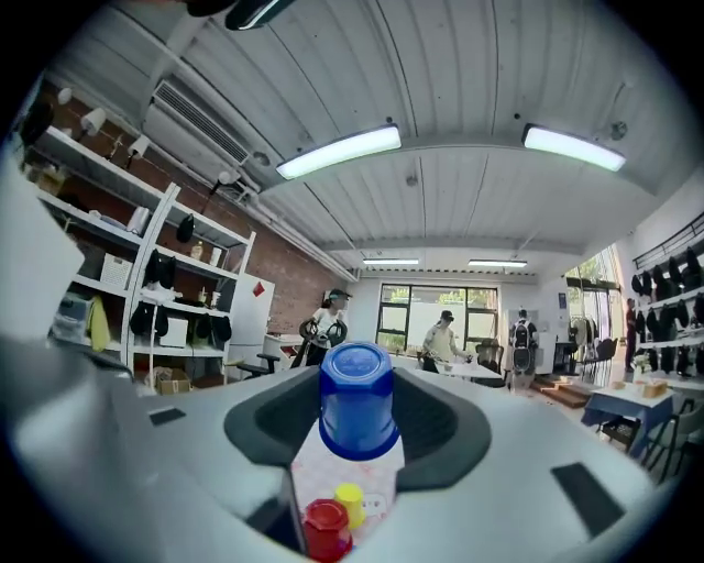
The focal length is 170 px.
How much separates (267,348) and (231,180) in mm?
2371

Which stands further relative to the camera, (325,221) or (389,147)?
(325,221)

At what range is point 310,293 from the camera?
3.812 m

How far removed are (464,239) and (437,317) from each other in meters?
2.220

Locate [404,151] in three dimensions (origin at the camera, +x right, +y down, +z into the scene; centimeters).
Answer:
(43.7, -119.7, 120.2)

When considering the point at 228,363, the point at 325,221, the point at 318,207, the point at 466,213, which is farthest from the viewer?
the point at 325,221

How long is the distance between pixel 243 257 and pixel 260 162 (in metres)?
1.031

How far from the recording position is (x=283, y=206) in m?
2.534

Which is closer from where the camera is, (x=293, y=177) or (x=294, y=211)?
(x=293, y=177)

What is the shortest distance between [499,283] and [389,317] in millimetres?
3121

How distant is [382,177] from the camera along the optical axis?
1815mm

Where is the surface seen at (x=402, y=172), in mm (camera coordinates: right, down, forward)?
(550, -1334, 1681)

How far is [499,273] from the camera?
3.544m

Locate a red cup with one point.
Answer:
[327, 529]

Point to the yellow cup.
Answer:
(350, 505)

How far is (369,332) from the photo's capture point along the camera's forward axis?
4734mm

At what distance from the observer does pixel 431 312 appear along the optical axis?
13.613 ft

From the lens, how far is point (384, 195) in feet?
6.889

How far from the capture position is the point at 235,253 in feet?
6.891
